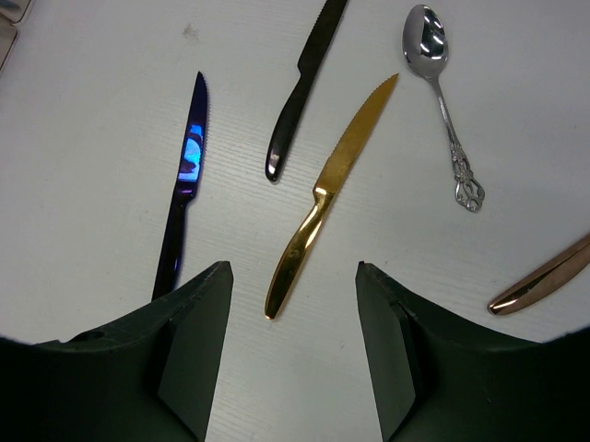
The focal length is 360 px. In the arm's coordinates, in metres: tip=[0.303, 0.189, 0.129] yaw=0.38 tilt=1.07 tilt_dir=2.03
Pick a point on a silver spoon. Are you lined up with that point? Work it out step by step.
Silver spoon: at (425, 43)
Spot straight below the gripper: (320, 281)
Error right in the picture ≈ 0.086 m
Error up in the picture ≈ 0.179 m
Picture right, in the arm's axes = (cos(yaw), sin(yaw)) = (cos(0.38), sin(0.38)) = (0.929, 0.371)
Picture up, in the arm's axes = (-sin(yaw), cos(yaw)) = (-0.371, 0.929)
Move = error right × picture right + error up × picture up = 0.086 × (0.929, 0.371) + 0.179 × (-0.371, 0.929) = (0.013, 0.198) m
Target = tip + move = (0.303, 0.189) + (0.013, 0.198) = (0.316, 0.387) m
Length of the move = √(0.013² + 0.198²) = 0.198 m
Lined up (within 0.02 m)? 0.198 ≥ 0.02, so no
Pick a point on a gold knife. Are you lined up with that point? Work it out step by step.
Gold knife: at (338, 165)
Spot straight below the gripper: (320, 281)
Error right in the picture ≈ 0.016 m
Error up in the picture ≈ 0.089 m
Picture right, in the arm's axes = (cos(yaw), sin(yaw)) = (cos(0.38), sin(0.38)) = (0.929, 0.371)
Picture up, in the arm's axes = (-sin(yaw), cos(yaw)) = (-0.371, 0.929)
Move = error right × picture right + error up × picture up = 0.016 × (0.929, 0.371) + 0.089 × (-0.371, 0.929) = (-0.018, 0.089) m
Target = tip + move = (0.303, 0.189) + (-0.018, 0.089) = (0.285, 0.278) m
Length of the move = √((-0.018)² + 0.089²) = 0.091 m
Lined up (within 0.02 m)? 0.091 ≥ 0.02, so no
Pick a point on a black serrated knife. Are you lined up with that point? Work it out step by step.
Black serrated knife: at (326, 23)
Spot straight below the gripper: (320, 281)
Error right in the picture ≈ 0.011 m
Error up in the picture ≈ 0.216 m
Picture right, in the arm's axes = (cos(yaw), sin(yaw)) = (cos(0.38), sin(0.38)) = (0.929, 0.371)
Picture up, in the arm's axes = (-sin(yaw), cos(yaw)) = (-0.371, 0.929)
Move = error right × picture right + error up × picture up = 0.011 × (0.929, 0.371) + 0.216 × (-0.371, 0.929) = (-0.070, 0.205) m
Target = tip + move = (0.303, 0.189) + (-0.070, 0.205) = (0.233, 0.394) m
Length of the move = √((-0.070)² + 0.205²) = 0.217 m
Lined up (within 0.02 m)? 0.217 ≥ 0.02, so no
